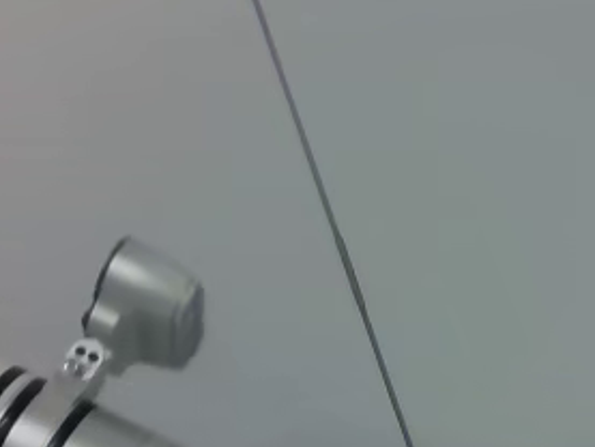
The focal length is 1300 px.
Input: camera to point x=220, y=130 distance pls
A. 533.2 centimeters B. 284.2 centimeters C. 151.5 centimeters D. 80.8 centimeters
Output: D
Input: Report the depth value at point x=273, y=297.
A. 82.7 centimeters B. 22.3 centimeters C. 42.9 centimeters
Output: A
Input: What distance is point x=546, y=271 from the camera at?
A. 84.6 centimeters B. 175.2 centimeters
Output: A
Input: Can you tell how far point x=22, y=304 is from the camera?
A. 161.9 centimeters B. 80.6 centimeters
Output: B
Input: How far away from the viewer does point x=218, y=246 sit?
A. 81.7 centimeters B. 153.0 centimeters C. 23.3 centimeters D. 43.7 centimeters
Output: A
Input: Are the camera and point x=361, y=433 separated by more than 200 centimeters?
A. Yes B. No
Output: B
Input: Looking at this photo, what's the depth of point x=1, y=41?
A. 51.2 centimeters B. 33.4 centimeters C. 120.4 centimeters D. 78.5 centimeters
Output: D
